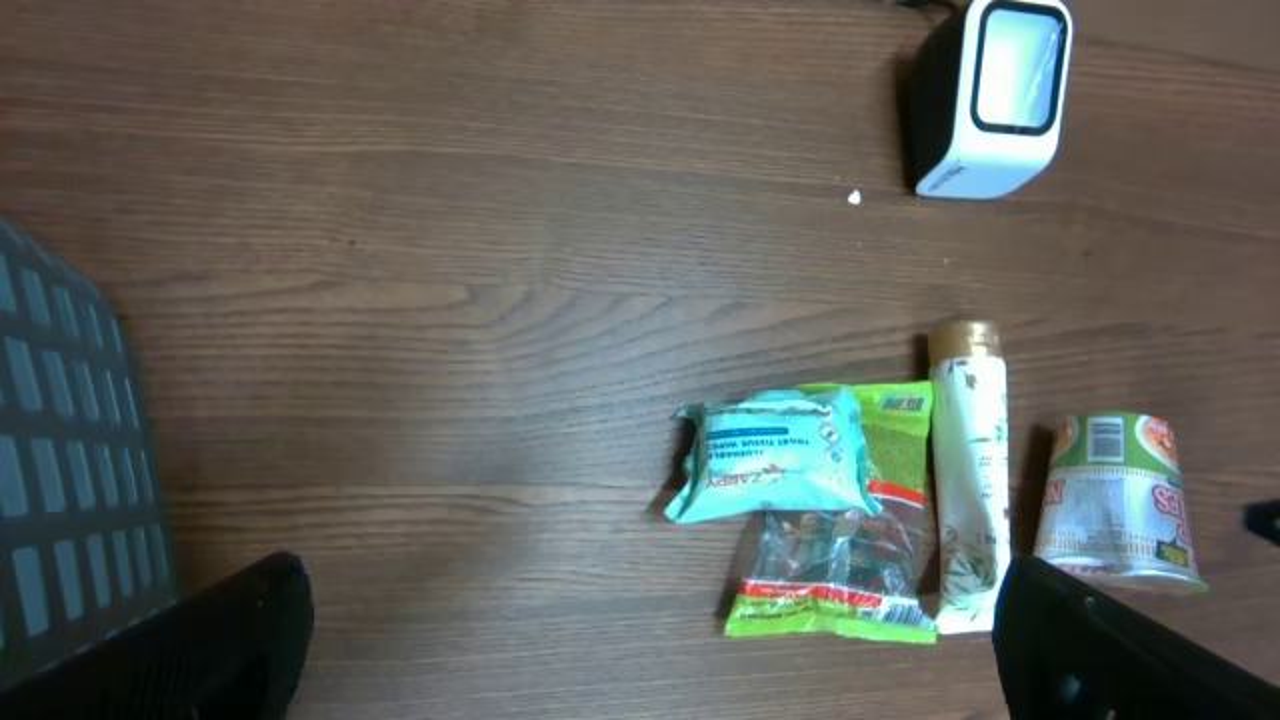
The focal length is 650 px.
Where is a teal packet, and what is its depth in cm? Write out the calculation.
Pixel: (775, 459)
Opposite edges: (686, 459), (867, 449)
Apparent span = sqrt((867 - 686)^2 + (459 - 449)^2) = 181 px
Physical span ≈ 11.0 cm
Distance = focal length * physical span / apparent span = 650 * 11.0 / 181 = 39.5 cm
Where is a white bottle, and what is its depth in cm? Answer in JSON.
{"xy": [971, 401], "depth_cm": 43.1}
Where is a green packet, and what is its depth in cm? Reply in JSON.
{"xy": [837, 569], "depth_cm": 41.0}
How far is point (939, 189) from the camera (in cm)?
48.5
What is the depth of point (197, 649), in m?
0.071
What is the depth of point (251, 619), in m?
0.080
